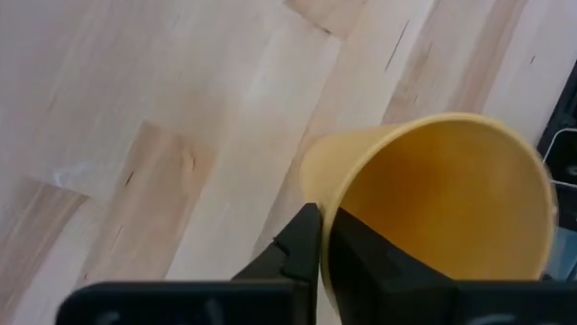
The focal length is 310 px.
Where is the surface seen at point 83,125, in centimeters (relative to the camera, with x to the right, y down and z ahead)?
(-10.7, -1.9, 16.1)

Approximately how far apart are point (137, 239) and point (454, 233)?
16.5 cm

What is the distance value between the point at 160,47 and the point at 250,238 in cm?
12.4

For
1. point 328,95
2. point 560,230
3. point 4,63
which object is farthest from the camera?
point 560,230

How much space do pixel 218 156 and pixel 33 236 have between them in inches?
4.04

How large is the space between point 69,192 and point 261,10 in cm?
14.7

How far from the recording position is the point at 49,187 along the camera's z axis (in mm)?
160

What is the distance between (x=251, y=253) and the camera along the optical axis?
0.200 meters

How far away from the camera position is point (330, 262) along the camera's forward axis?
0.295ft

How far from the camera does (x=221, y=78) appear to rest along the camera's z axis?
181 mm

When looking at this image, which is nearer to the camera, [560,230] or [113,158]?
[113,158]

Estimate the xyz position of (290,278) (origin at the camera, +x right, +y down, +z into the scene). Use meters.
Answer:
(0.000, 0.022, 0.058)

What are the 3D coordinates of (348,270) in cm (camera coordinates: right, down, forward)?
(1.4, 2.6, 7.4)

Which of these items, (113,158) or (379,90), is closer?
(113,158)

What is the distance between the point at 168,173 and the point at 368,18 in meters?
0.163

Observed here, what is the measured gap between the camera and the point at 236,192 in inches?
7.56

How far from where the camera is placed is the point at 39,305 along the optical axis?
16.5 cm

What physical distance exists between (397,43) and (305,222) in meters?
0.178

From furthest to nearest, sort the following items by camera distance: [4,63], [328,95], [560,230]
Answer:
[560,230] > [328,95] > [4,63]

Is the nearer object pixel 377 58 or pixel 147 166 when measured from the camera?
pixel 147 166

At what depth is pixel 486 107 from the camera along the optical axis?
0.248 m

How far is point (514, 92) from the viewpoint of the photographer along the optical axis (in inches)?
10.07

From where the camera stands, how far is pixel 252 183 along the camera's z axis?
195mm
